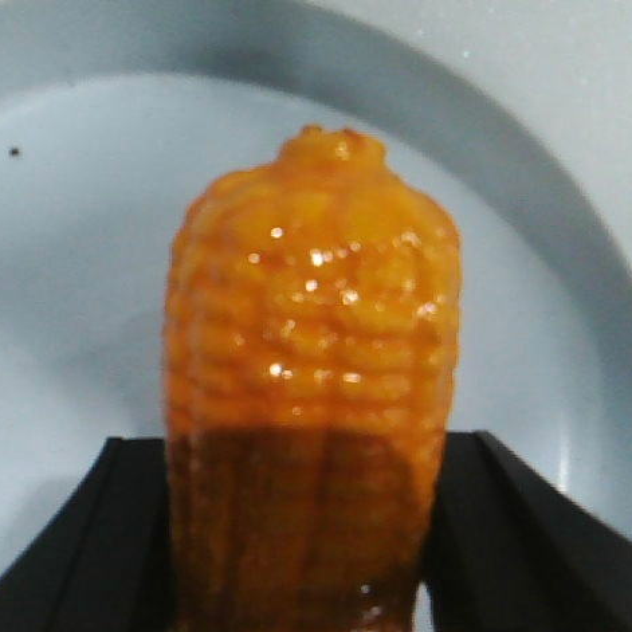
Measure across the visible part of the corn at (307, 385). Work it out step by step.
True size ≈ 3.9 cm
Edges: (165, 385), (454, 385)
Size in pixels = 454 - 165 = 289 px
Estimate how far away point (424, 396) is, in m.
0.086
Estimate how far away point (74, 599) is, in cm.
7.5
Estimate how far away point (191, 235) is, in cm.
8.8
